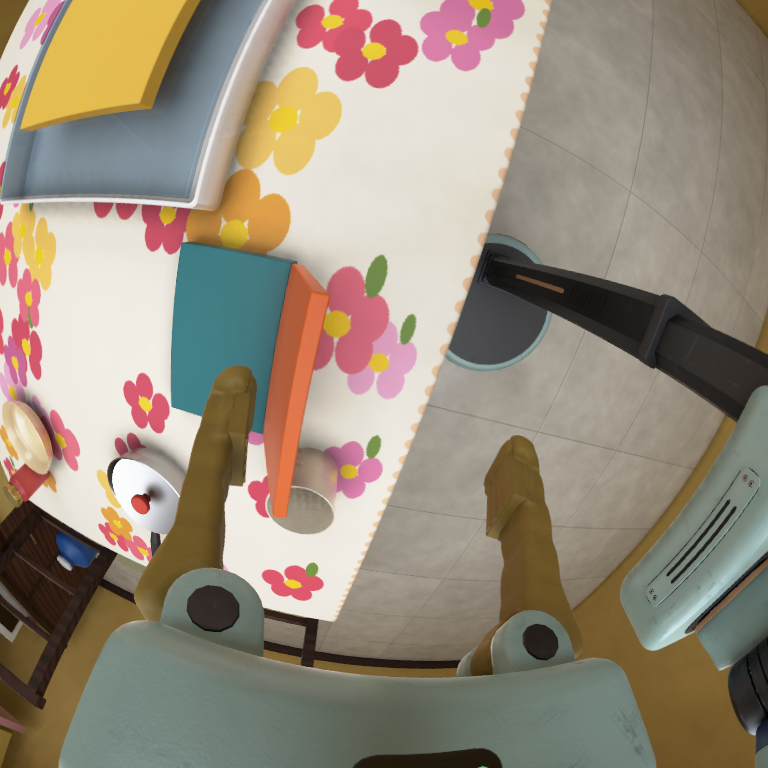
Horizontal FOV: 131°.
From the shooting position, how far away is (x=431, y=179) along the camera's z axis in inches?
12.60

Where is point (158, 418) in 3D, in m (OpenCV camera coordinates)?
(-0.348, 0.053, 0.437)

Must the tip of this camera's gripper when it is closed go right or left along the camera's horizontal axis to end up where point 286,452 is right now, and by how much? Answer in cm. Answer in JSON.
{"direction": "left", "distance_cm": 7.9}

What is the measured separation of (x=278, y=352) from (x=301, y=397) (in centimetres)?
10.5

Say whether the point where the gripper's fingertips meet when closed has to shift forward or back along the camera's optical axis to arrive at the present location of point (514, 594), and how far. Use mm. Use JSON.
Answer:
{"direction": "back", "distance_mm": 61}

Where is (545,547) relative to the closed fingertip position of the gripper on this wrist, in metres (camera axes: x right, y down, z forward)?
(0.049, 0.028, -0.053)

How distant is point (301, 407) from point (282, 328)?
11.0 cm

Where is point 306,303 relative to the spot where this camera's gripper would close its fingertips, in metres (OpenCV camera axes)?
(-0.052, -0.076, 0.091)

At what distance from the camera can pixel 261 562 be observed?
1.884ft

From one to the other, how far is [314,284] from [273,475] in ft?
0.598

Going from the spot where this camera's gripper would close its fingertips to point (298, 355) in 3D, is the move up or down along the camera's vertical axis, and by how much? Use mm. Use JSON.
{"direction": "up", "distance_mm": 40}

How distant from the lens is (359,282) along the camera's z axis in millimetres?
368

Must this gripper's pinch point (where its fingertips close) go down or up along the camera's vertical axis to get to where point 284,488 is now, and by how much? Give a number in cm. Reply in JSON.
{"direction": "down", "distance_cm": 7.5}

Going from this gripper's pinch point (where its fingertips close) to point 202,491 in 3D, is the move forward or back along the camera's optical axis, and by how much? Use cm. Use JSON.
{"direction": "back", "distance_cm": 6.6}

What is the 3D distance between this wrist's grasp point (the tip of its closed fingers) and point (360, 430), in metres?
0.317

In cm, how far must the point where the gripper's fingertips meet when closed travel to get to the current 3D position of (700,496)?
25.4

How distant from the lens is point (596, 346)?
1.190 m

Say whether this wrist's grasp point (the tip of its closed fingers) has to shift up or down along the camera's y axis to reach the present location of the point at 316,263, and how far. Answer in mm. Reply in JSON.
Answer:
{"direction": "up", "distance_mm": 156}

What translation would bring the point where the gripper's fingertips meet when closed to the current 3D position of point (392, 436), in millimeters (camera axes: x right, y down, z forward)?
(13, 52, 317)

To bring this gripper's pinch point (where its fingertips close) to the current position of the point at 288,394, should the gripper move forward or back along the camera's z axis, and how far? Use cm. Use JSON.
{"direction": "forward", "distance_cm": 11.9}
